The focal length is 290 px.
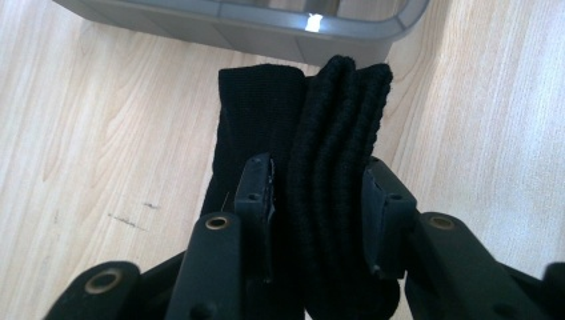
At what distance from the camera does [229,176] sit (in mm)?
106

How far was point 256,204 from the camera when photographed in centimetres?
7.4

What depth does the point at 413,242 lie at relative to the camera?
0.069 m

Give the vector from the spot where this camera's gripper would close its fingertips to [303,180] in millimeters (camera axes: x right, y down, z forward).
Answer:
(-3, -1, -26)

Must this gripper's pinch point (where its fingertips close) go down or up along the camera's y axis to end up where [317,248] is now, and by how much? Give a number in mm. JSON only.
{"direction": "down", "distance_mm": 18}

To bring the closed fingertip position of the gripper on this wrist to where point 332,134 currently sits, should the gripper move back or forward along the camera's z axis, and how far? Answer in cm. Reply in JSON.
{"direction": "back", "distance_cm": 2.2}

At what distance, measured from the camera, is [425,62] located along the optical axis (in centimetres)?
20.8

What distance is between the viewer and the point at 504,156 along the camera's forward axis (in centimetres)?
19.2

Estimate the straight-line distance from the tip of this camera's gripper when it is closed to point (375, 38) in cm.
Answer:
7.9

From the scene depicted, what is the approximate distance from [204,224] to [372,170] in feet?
0.169

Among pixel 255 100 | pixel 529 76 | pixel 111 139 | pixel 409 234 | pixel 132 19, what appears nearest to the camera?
pixel 409 234

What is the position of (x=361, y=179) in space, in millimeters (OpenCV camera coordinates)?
(25, 6, 92)

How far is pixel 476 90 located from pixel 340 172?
16.8 centimetres

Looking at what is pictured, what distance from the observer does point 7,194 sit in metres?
0.283

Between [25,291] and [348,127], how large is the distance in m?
0.342

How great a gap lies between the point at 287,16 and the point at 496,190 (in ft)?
0.573

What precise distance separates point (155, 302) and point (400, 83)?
207 millimetres

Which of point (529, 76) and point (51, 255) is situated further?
point (51, 255)

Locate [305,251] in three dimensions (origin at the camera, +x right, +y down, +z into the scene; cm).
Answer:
(0.7, 2.6, 8.4)

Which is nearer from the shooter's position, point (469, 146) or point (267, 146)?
point (267, 146)

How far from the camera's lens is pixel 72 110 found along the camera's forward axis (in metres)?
0.275

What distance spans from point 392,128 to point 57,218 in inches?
12.01

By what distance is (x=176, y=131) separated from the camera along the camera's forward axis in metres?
0.248

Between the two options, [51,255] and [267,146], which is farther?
[51,255]

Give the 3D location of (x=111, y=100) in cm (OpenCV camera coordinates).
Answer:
(-15.8, -5.5, 26.6)

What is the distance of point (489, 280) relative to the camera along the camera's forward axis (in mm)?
52

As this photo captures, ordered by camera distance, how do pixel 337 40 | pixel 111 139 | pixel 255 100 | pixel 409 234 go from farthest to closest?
pixel 111 139, pixel 337 40, pixel 255 100, pixel 409 234
